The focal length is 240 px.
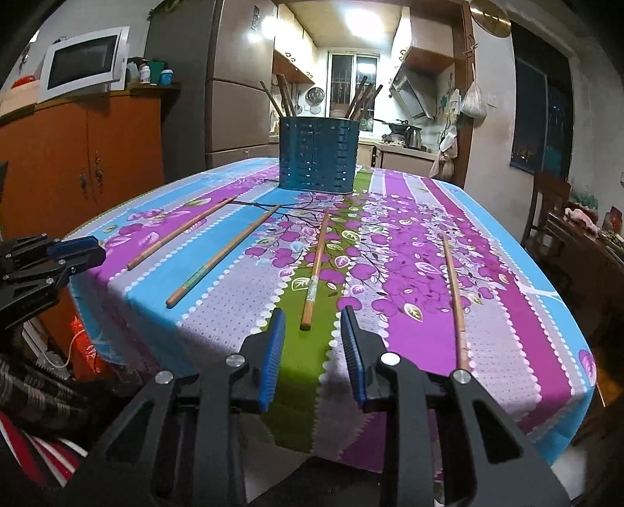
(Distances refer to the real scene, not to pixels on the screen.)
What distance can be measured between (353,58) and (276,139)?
247.5cm

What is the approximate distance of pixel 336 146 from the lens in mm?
387

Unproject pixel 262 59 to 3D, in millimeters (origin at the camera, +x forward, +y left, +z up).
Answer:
(1020, 300, 1163)

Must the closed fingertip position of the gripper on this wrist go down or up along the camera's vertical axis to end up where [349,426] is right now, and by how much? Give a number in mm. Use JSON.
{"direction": "down", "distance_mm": 69}

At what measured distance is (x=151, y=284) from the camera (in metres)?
0.18

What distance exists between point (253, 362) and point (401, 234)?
26.1cm

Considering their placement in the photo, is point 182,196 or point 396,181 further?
point 396,181

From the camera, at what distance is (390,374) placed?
7.1 cm

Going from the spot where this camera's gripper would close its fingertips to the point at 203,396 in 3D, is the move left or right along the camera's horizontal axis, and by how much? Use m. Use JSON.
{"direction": "left", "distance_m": 0.035}

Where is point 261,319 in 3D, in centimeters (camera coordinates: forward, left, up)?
(15.7, 3.6, -4.2)

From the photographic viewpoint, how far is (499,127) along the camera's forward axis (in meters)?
1.06

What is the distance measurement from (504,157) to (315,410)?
6.099 feet

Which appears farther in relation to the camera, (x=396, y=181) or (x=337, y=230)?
(x=396, y=181)

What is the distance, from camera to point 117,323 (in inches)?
6.76

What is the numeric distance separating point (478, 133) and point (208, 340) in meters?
1.75

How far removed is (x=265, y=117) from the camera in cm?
126.8

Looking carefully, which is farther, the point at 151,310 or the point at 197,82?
the point at 197,82

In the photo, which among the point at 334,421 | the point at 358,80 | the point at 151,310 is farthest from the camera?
the point at 358,80

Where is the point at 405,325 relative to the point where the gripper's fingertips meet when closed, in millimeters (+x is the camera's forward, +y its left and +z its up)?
(27, -64, -12)

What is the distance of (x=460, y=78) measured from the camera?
1084 mm

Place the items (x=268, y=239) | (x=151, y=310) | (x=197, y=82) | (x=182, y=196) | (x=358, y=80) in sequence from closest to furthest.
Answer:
1. (x=151, y=310)
2. (x=268, y=239)
3. (x=182, y=196)
4. (x=197, y=82)
5. (x=358, y=80)

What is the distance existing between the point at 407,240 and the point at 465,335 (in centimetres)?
16.0

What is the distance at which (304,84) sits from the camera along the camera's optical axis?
2.93 m

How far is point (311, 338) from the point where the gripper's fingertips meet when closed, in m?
0.02

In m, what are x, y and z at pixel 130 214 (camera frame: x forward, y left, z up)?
(0.333, 0.329, 0.079)

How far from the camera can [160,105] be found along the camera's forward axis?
76.7 centimetres

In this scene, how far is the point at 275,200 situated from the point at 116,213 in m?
0.32
